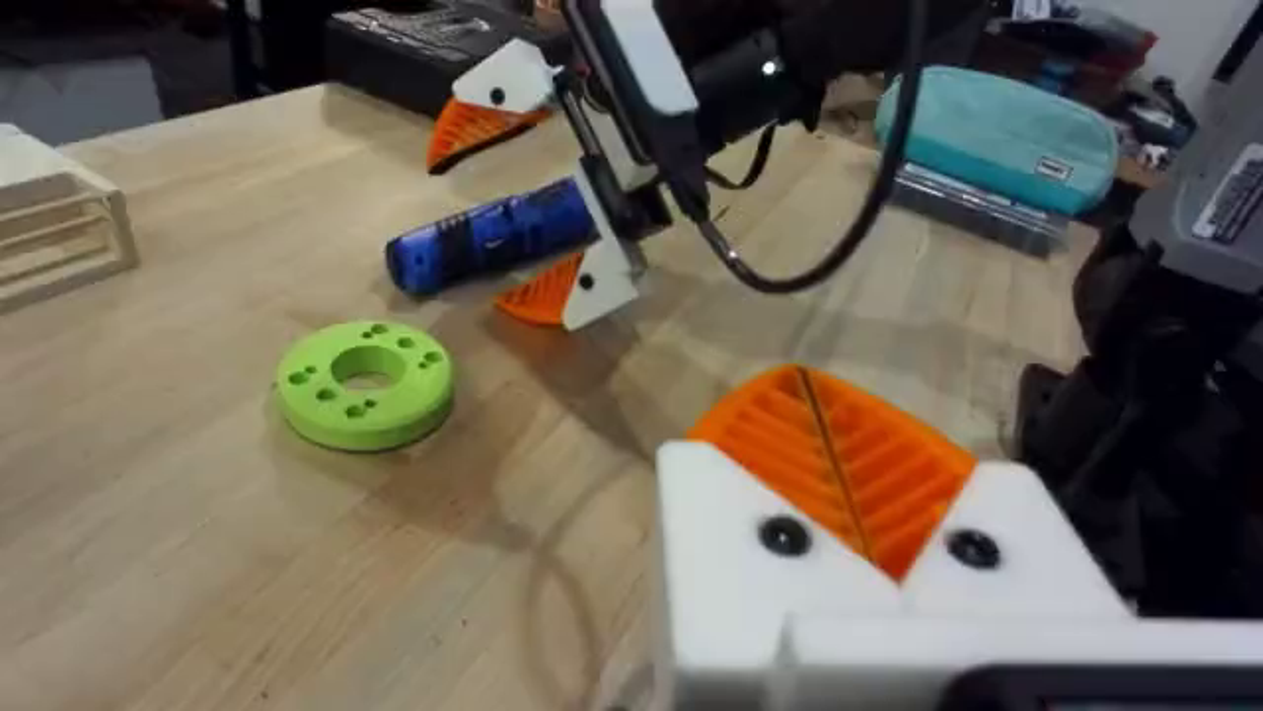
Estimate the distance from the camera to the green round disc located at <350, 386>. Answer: 393 millimeters
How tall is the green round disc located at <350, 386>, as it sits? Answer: 21 millimeters
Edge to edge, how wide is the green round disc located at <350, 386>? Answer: 86 millimeters
